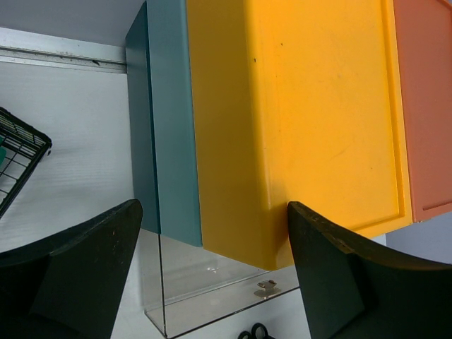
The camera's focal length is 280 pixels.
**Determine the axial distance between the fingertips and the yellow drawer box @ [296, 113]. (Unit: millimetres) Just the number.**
53

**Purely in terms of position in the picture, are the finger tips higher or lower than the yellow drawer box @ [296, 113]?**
lower

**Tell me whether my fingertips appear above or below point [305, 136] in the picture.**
below

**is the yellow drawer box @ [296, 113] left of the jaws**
no

